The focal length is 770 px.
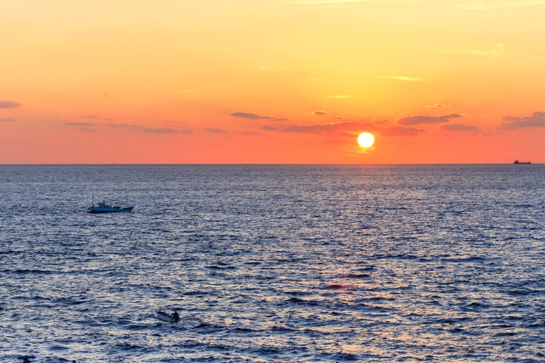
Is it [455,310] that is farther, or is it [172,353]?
[455,310]

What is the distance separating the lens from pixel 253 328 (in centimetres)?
7163

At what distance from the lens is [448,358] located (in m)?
58.4

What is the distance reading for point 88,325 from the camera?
7371cm

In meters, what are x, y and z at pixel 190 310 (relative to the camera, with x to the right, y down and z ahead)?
(-8.31, 13.26, 80.12)

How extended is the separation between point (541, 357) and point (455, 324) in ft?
43.6

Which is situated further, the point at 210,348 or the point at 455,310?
the point at 455,310

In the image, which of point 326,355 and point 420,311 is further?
point 420,311

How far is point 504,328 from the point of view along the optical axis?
2646 inches

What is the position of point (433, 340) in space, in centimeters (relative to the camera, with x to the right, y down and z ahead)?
(1377, 1365, 6451)

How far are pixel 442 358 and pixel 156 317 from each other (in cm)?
3016

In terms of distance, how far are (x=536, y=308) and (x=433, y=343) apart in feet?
56.1

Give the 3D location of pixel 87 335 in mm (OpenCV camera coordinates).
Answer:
(-16199, 13674, 69775)

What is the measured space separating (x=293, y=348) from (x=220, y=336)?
8.00m

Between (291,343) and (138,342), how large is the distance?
13167mm

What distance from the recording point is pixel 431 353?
60.3 meters

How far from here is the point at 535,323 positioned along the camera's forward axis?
225 feet

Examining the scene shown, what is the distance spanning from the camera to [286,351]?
6271cm

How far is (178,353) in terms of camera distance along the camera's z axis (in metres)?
63.5

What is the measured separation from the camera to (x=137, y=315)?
256 feet

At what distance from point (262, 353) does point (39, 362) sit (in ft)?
55.9
